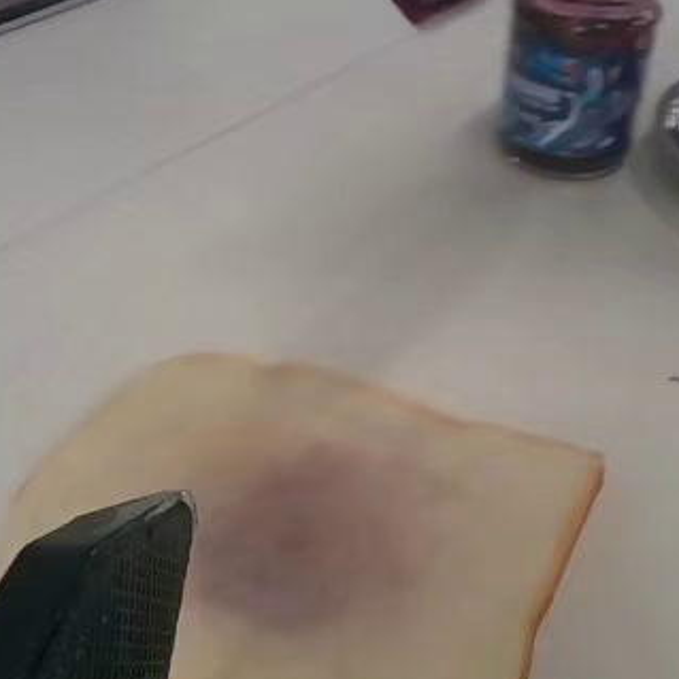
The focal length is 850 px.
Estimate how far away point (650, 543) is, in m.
0.223
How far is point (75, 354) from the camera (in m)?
0.261
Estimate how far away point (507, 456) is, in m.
0.237
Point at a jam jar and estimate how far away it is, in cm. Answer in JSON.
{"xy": [584, 13], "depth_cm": 29.5}
